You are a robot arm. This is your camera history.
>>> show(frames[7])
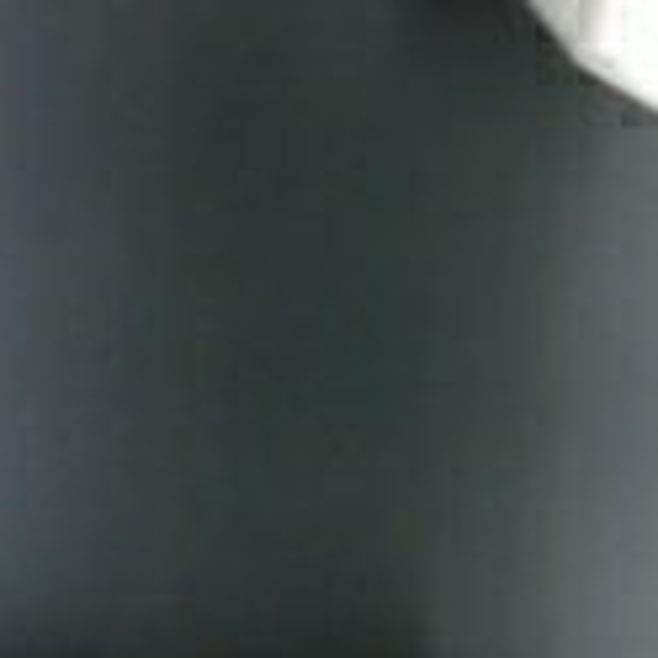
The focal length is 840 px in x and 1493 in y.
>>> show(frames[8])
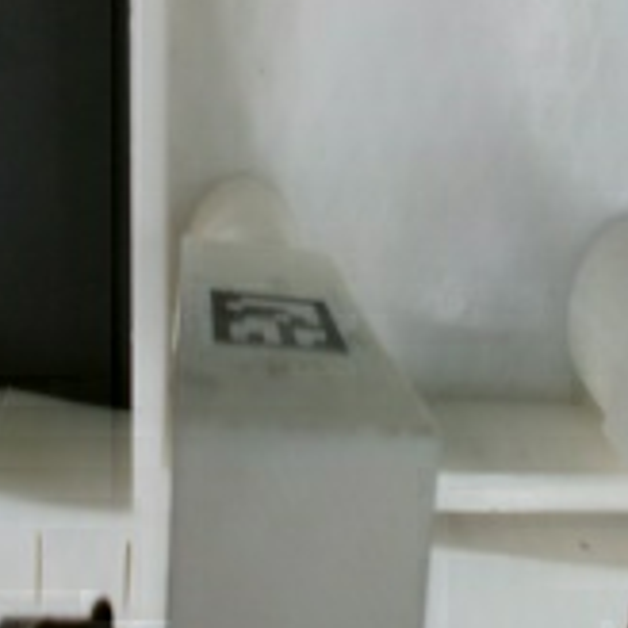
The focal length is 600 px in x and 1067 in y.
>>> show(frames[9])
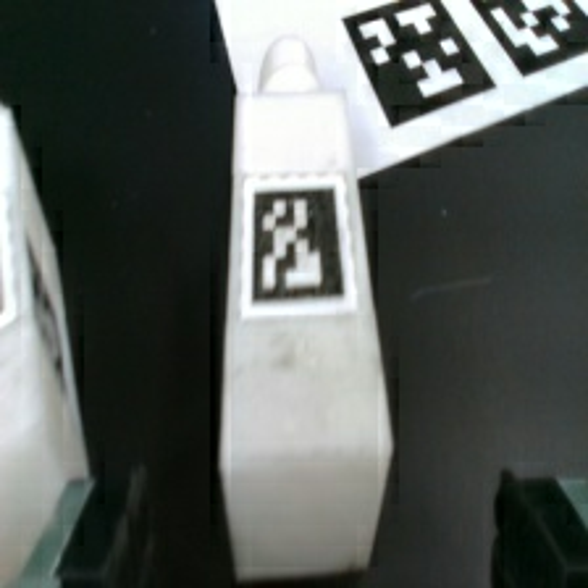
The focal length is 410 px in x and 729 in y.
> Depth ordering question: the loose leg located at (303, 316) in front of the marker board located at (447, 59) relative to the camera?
Yes
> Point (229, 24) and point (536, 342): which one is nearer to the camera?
point (536, 342)
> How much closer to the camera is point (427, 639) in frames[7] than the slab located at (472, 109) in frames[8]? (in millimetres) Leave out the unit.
22
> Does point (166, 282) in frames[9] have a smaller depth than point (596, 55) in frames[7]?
No
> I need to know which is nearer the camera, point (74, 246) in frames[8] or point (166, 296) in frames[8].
point (166, 296) in frames[8]
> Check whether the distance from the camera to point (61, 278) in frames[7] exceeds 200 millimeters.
No
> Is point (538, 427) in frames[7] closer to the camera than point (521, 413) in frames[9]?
No
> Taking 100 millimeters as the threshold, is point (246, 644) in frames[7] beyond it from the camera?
Yes
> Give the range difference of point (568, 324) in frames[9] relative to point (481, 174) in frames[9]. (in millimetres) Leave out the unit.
-24
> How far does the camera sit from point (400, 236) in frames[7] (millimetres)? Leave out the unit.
128
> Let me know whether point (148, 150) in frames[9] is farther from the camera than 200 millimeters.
No
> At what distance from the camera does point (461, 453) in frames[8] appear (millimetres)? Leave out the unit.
168
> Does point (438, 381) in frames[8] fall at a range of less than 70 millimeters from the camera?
No
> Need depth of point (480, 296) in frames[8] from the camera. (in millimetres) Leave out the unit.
177
